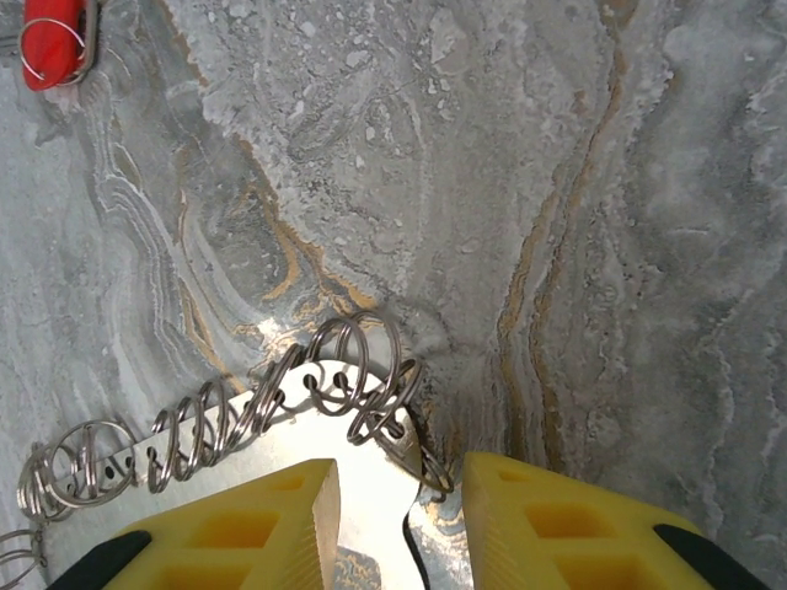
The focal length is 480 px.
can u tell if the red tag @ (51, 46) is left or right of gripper Left
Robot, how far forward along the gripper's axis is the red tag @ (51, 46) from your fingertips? 9.1 centimeters
